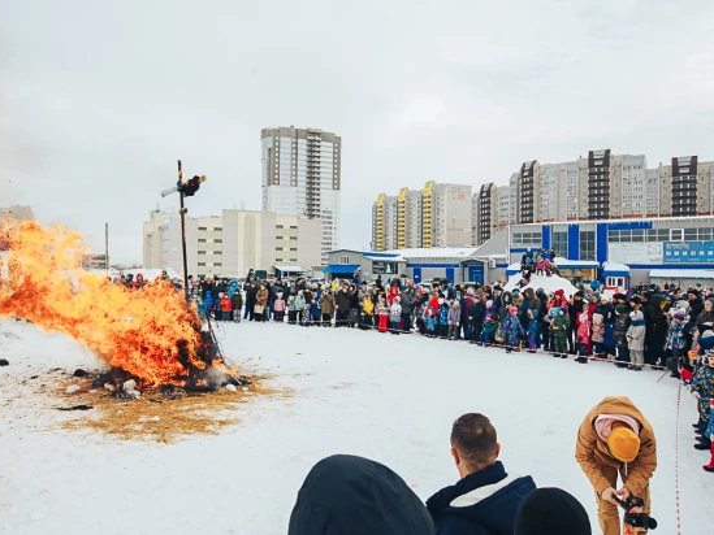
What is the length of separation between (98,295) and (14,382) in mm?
2564

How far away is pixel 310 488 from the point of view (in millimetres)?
1324

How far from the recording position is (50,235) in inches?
460

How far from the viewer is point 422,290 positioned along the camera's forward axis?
68.4 ft

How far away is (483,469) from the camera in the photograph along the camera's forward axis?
8.41ft

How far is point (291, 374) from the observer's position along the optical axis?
11.7 meters

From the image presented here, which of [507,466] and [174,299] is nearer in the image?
[507,466]

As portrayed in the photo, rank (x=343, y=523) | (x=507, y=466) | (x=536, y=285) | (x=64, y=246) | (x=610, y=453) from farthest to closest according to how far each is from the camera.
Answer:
(x=536, y=285) > (x=64, y=246) > (x=507, y=466) > (x=610, y=453) > (x=343, y=523)

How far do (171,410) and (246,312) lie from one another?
47.9 feet

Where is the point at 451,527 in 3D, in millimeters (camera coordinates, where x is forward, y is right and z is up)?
(2365, 451, -1241)

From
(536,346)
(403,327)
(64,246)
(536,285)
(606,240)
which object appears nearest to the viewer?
(64,246)

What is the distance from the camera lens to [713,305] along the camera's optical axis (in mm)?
10251

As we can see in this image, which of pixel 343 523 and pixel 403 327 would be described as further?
pixel 403 327

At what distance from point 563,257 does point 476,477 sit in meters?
53.4

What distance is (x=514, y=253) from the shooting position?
52669 mm

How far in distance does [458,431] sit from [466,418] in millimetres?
95

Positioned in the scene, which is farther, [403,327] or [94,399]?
[403,327]

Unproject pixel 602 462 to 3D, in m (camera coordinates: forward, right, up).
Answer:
(3.97, 1.95, -1.56)

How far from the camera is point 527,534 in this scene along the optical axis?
1603 millimetres

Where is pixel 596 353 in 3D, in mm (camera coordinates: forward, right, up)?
(13708, 6561, -2376)

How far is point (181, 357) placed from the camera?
33.4ft

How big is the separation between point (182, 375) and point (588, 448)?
8.19m

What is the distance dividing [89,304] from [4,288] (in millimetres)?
6082
